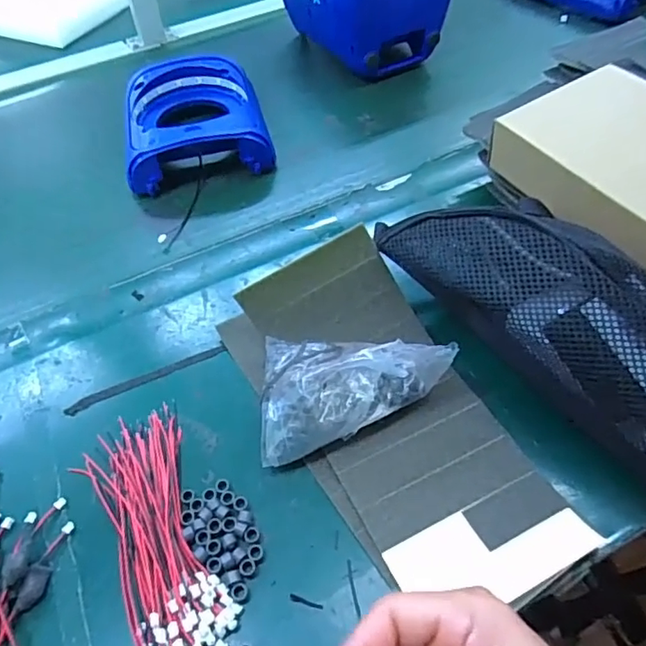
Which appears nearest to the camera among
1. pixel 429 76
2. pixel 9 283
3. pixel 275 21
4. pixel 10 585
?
pixel 10 585

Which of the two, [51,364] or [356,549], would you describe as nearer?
[356,549]

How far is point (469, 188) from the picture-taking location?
0.571 m

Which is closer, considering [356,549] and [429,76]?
[356,549]

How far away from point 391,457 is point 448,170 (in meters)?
0.344

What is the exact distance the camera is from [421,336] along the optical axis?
452 millimetres

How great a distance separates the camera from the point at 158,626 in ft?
1.046

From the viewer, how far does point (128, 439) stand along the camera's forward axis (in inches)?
16.10

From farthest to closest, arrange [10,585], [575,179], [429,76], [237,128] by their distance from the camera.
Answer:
[429,76]
[237,128]
[575,179]
[10,585]

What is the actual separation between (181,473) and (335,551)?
12.3cm

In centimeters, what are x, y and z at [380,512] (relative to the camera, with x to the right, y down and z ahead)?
(3.8, 12.6, 36.7)

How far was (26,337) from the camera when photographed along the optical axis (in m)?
0.482

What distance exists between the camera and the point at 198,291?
50.8cm

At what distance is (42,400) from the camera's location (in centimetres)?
43.9

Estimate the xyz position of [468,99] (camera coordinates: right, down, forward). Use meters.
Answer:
(0.182, -0.281, 0.694)

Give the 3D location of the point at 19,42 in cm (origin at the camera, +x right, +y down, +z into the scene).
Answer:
(-53.2, -49.2, 91.3)

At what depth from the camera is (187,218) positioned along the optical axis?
58.8 centimetres

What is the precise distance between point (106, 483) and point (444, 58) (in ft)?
2.340

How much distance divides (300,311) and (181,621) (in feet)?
0.785

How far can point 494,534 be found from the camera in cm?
35.2

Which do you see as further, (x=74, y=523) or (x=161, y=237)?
(x=161, y=237)

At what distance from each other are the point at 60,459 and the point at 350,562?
22.8 centimetres

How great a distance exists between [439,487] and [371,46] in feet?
1.864
